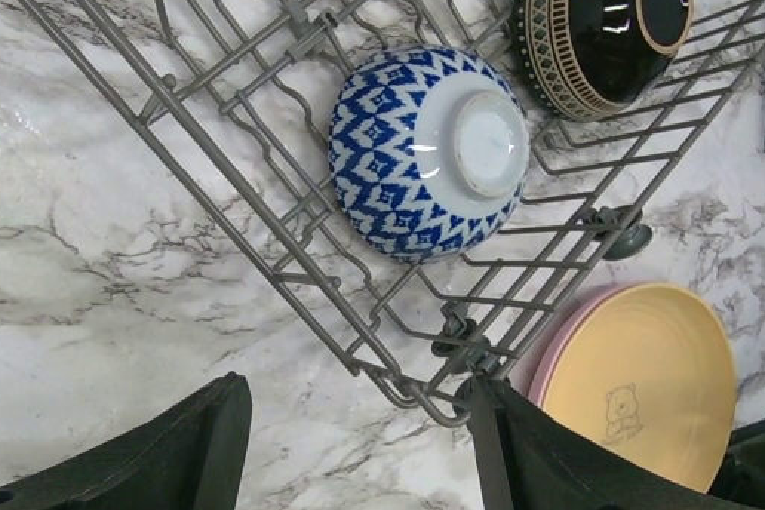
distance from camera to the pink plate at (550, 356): 0.38 m
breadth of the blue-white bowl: 0.10 m
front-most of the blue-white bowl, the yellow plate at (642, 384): the blue-white bowl
